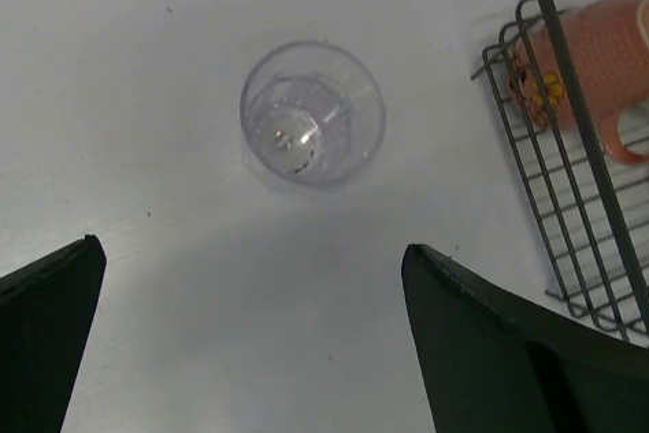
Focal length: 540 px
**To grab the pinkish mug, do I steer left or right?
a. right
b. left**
a. right

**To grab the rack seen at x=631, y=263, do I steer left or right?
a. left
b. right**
b. right

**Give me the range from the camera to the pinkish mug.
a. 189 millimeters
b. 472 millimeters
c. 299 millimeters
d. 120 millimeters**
c. 299 millimeters

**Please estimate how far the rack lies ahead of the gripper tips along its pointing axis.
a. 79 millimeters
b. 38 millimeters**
a. 79 millimeters

